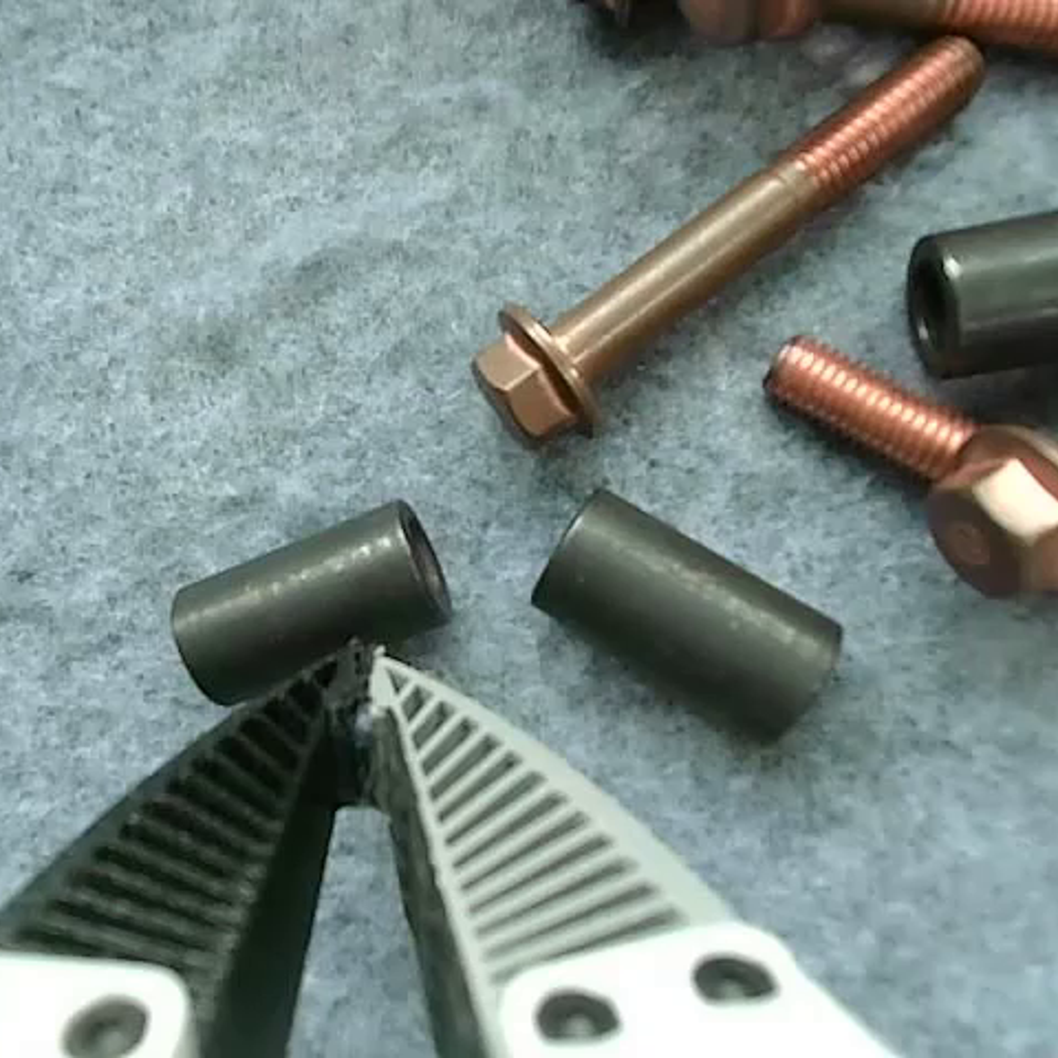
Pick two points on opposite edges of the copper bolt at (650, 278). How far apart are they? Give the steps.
Real size ≈ 6.7 cm
Endpoints: (499, 411), (888, 73)
Apparent size = sqrt((888 - 499)^2 + (411 - 73)^2) = 515 px
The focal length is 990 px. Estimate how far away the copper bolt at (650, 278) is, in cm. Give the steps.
Depth = focal length * real size / apparent size = 990 * 6.7 / 515 = 12.9 cm
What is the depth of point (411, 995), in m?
0.137
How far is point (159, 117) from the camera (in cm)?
15.7
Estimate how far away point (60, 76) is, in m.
0.161
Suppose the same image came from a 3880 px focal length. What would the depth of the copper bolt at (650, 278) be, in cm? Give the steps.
Depth = focal length * real size / apparent size = 3880 * 6.7 / 515 = 50.5 cm
